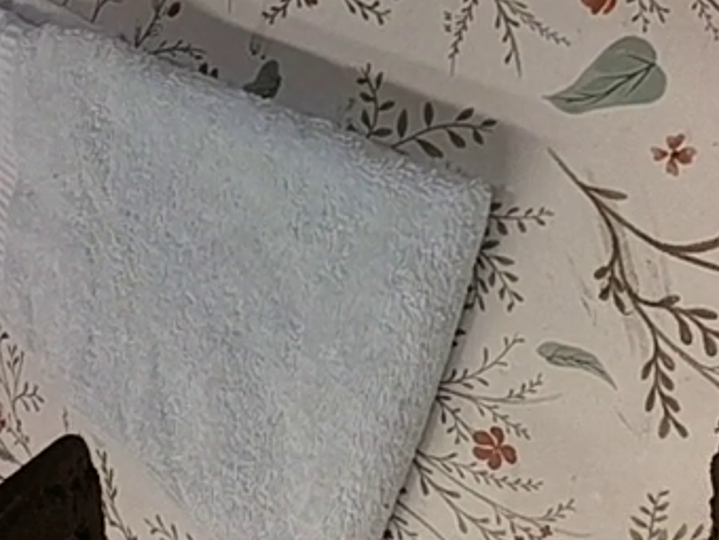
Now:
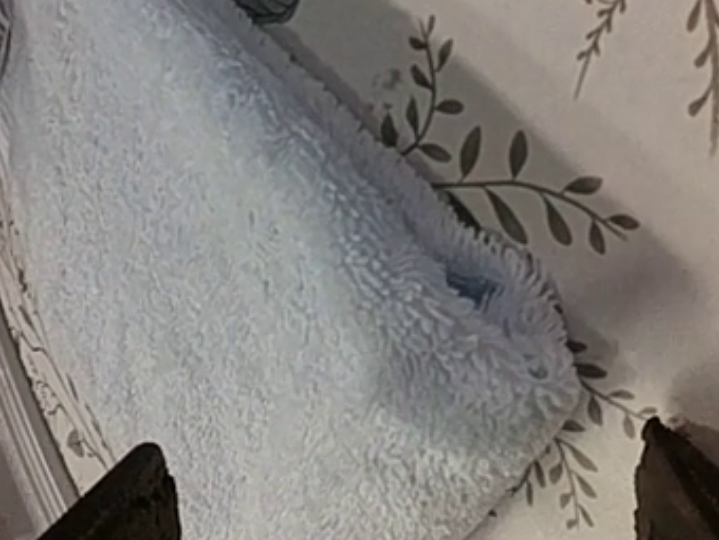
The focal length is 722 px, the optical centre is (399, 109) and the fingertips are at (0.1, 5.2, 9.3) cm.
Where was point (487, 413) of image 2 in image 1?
[449, 203]
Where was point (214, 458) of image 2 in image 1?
[254, 409]
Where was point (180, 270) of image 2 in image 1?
[215, 272]
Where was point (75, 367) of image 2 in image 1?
[103, 419]
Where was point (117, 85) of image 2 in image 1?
[152, 162]
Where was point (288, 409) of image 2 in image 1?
[321, 309]
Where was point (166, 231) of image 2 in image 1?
[199, 252]
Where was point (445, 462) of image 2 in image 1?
[433, 255]
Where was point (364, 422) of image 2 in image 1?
[382, 255]
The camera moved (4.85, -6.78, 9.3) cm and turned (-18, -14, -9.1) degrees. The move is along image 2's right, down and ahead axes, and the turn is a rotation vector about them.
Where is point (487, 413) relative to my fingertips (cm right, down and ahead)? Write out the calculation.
Same point in image 1: (449, 203)
Lens distortion: significant, but it mostly cancels in the depth
Corrected for the turn = (449, 203) rotated by (18, 14, 9.1) degrees = (637, -5)
Shift in y = -5 - 413 = -418 px
Pixels from centre = -5 - 109 = -114 px
Depth = (focal length * move down - pixels from centre * move ahead) / shift = (722 * (-6.78) - (-114) * 9.3) / (-418) = (-4895.16 - (-1060.2)) / (-418) = -3834.96 / (-418) = 9.2 cm
Right of the camera ≈ 1.2 cm
Down from the camera ≈ 4.1 cm
Offset = (right, down, depth) - fingertips = (1.2, 4.1, 9.2) - (0.1, 5.2, 9.3) = (1.1, -1.1, -0.1) cm
Would closing now pinch that exact spot? maybe
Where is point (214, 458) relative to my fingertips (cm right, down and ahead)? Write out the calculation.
Same point in image 1: (254, 409)
Lens distortion: significant, but it mostly cancels in the depth
Corrected for the turn = (254, 409) rotated by (18, 14, 9.1) degrees = (413, 152)
Shift in y = 152 - 458 = -306 px
Pixels from centre = 152 - 109 = 43 px
Depth = (focal length * move down - pixels from centre * move ahead) / shift = (722 * (-6.78) - 43 * 9.3) / (-306) = (-4895.16 - 399.9) / (-306) = -5295.06 / (-306) = 17.3 cm
Right of the camera ≈ -4.9 cm
Down from the camera ≈ 9.3 cm
Offset = (right, down, depth) - fingertips = (-4.9, 9.3, 17.3) - (0.1, 5.2, 9.3) = (-5.0, 4.1, 8.0) cm
Would closing now pinch that exact spot? no
